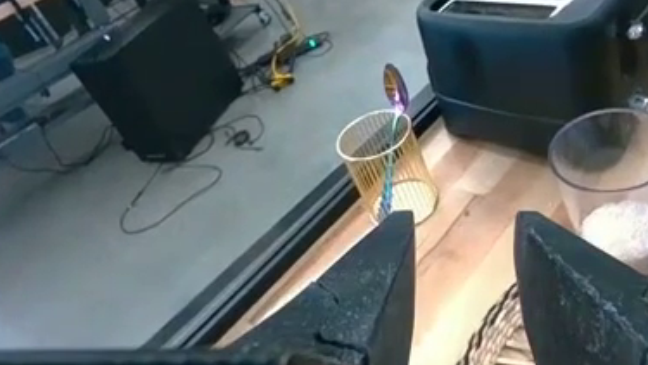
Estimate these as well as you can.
### In this picture, how far from the camera is the point at (88, 185)? I need it in centimetres. Answer in JSON.
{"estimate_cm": 284}

### In this picture, how far from the camera is the point at (529, 33)? I need it in centimetres. Answer in JSON.
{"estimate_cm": 49}

### In this picture, how far from the camera is the point at (272, 204)? I need it in centimetres. Answer in JSON.
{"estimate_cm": 216}

